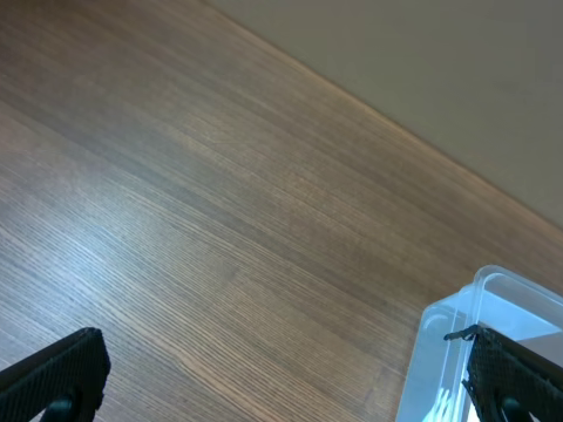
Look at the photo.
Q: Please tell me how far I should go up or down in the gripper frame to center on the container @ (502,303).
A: down 154 millimetres
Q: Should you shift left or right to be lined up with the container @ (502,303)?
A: right
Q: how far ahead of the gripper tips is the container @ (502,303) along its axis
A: 203 millimetres
